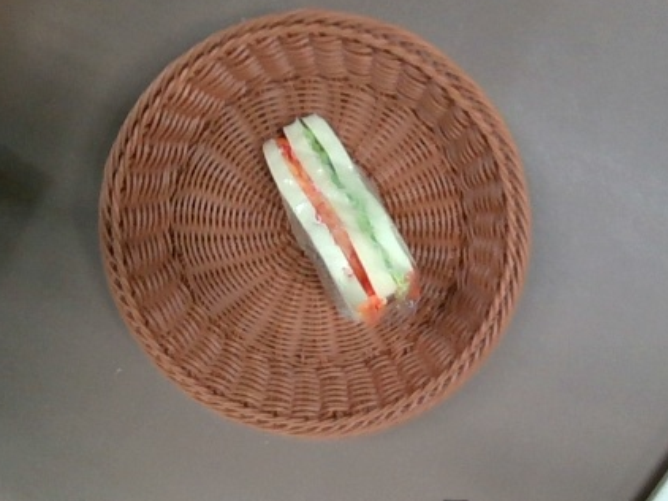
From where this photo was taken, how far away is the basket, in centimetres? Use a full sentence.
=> Relative to the camera, the basket sits at a depth of 47.2 cm.
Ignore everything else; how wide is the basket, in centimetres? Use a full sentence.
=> The span of the basket from edge to edge is 29.2 cm.
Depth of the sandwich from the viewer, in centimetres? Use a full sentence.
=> The sandwich has a depth from the camera of 37.4 cm.
